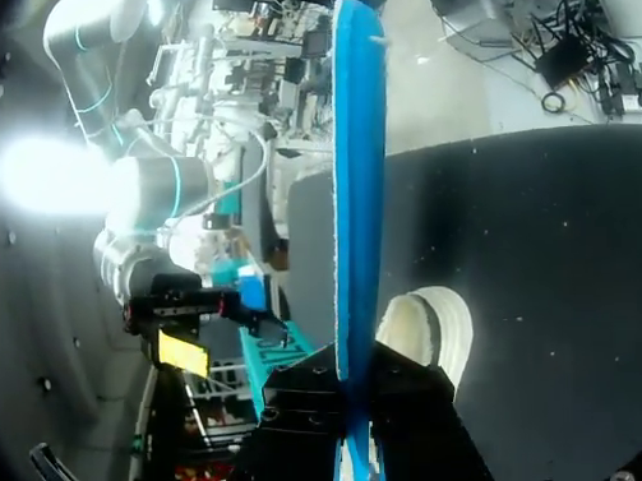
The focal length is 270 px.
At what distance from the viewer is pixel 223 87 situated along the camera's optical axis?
3.067 meters

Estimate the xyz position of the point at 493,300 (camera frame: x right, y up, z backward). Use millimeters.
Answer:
(135, -48, -179)

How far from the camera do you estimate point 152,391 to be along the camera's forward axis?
3843 millimetres

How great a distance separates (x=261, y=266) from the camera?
1.520 metres

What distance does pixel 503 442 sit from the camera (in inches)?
5.71

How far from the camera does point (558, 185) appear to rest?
12.4cm

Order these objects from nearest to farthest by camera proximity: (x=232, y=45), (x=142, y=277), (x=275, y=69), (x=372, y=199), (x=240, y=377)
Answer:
(x=372, y=199) → (x=142, y=277) → (x=232, y=45) → (x=275, y=69) → (x=240, y=377)

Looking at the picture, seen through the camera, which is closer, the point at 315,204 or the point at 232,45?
the point at 315,204

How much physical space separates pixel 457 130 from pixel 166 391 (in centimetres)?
570.7

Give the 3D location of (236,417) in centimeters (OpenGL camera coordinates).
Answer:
(-158.6, -305.9, -382.5)

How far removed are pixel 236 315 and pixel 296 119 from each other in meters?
3.088

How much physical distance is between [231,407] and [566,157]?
16.959ft

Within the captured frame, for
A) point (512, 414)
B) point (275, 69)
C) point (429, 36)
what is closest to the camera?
point (512, 414)

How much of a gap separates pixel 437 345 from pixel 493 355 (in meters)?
0.053

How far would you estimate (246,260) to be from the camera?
1.945m

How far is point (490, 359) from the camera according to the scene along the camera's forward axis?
0.176m

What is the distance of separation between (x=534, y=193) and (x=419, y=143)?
1.211 metres

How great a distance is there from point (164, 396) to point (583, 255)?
571.2cm

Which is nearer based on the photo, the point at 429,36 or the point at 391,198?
the point at 391,198

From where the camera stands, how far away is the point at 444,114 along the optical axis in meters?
1.034

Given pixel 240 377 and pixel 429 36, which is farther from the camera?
pixel 240 377

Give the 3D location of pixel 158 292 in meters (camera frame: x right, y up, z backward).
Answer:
(-0.156, -0.048, -0.220)

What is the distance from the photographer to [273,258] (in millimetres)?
1369
